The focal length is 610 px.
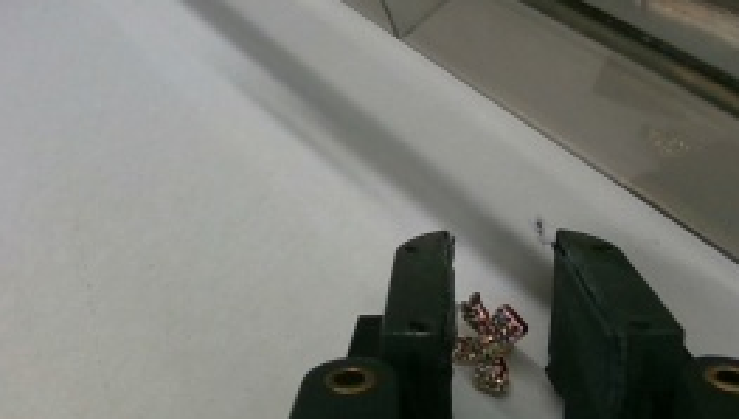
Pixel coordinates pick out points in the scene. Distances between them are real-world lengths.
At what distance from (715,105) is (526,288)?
0.220 feet

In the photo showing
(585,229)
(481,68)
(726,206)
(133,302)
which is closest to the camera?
(726,206)

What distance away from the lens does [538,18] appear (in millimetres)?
69

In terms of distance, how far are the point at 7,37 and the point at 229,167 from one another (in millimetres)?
120

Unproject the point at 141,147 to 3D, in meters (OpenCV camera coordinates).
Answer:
(-0.060, -0.016, 0.174)

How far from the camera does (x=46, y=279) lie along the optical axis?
158 mm

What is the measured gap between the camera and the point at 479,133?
14.2 cm

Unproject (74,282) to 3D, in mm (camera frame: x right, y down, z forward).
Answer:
(-69, 18, 154)

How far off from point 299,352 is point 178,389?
1.04 inches

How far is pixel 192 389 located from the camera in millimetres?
128

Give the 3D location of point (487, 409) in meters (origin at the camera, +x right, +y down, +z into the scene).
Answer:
(0.021, 0.036, 0.106)

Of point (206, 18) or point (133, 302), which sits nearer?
point (133, 302)

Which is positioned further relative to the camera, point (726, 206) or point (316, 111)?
point (316, 111)

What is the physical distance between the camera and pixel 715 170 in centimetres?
6.2

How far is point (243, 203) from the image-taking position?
0.152 metres

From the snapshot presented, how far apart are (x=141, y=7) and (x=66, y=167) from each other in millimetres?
66

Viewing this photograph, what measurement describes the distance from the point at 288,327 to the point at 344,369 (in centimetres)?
6.2

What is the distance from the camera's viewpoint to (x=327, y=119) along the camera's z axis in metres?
0.159

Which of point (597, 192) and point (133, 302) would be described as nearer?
point (597, 192)

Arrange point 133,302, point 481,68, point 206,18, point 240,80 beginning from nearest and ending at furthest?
point 481,68 → point 133,302 → point 240,80 → point 206,18

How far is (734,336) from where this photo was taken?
99mm

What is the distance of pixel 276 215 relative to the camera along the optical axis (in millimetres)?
147

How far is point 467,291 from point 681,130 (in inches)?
2.55
